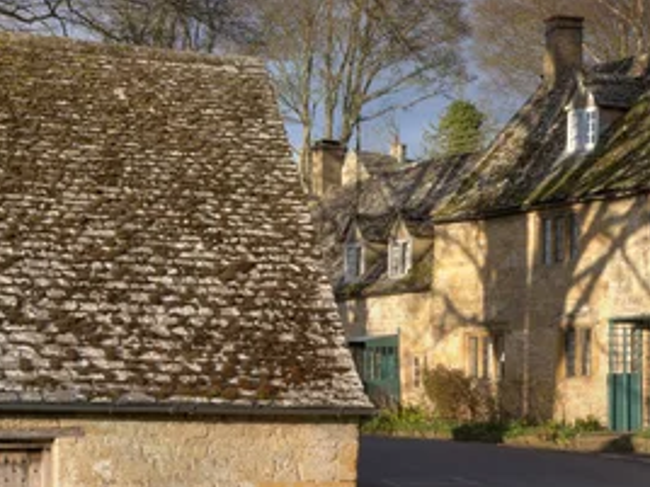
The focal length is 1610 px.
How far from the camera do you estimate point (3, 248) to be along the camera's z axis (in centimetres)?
1902

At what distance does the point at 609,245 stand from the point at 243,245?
18.1 metres

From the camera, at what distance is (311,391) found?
18.0 m

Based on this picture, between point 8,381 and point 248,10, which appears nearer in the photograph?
point 8,381

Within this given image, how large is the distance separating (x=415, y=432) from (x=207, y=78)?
18.2 meters

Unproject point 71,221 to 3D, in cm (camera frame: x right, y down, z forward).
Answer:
(-304, -26, 1967)

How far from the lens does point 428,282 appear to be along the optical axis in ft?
145

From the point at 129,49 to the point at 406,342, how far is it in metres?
23.0

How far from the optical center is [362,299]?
155 ft

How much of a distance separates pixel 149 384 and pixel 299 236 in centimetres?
344

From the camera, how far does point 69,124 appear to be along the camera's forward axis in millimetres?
21231

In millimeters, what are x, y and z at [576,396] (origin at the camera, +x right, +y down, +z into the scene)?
(5899, 3592, 37612)

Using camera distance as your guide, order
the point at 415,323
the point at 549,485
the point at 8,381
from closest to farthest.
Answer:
the point at 8,381 → the point at 549,485 → the point at 415,323

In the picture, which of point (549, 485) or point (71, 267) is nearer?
point (71, 267)

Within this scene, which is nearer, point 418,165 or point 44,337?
point 44,337

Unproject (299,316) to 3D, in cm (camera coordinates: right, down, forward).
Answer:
(-30, 86, 1915)

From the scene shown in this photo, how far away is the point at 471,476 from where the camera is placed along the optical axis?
989 inches

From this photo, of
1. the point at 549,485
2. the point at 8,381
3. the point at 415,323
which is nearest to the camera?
the point at 8,381

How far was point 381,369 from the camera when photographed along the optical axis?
46158 mm

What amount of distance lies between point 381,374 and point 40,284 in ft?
91.8

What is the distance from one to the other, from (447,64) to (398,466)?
21.2 m

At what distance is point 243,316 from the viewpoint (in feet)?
62.1

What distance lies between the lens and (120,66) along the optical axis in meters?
22.8
